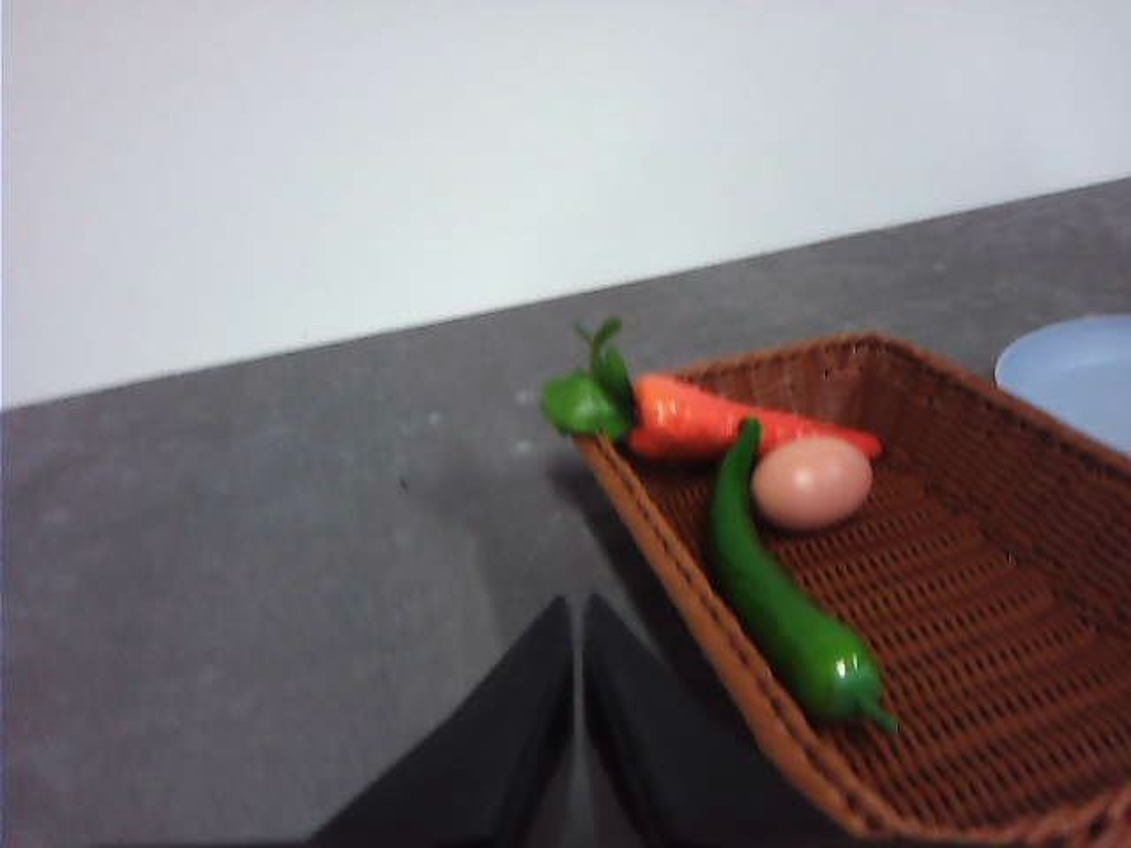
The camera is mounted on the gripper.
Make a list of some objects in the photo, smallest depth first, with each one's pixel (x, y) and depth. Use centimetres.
brown tray: [985, 567], 35.4 cm
brown egg: [820, 481], 36.8 cm
red carrot: [675, 417], 40.0 cm
light blue plate: [1078, 371], 49.9 cm

